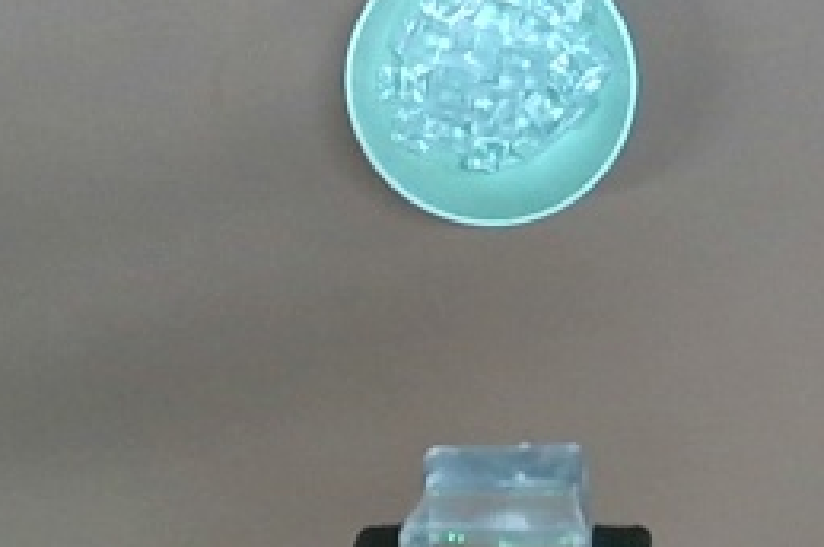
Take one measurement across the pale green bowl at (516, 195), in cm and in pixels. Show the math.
Real span ≈ 13.5 cm
Opposite edges: (345, 81), (634, 81)
Apparent span = 634 - 345 = 289 px
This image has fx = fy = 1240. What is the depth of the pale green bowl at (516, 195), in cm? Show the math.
Distance = focal length × real span / apparent span = 1240 × 13.5 / 289 = 57.9 cm
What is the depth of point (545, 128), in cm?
59.8
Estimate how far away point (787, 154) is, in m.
0.623
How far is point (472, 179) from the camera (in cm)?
60.0
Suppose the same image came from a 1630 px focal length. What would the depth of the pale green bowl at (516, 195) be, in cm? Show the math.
Distance = focal length × real span / apparent span = 1630 × 13.5 / 289 = 76.1 cm
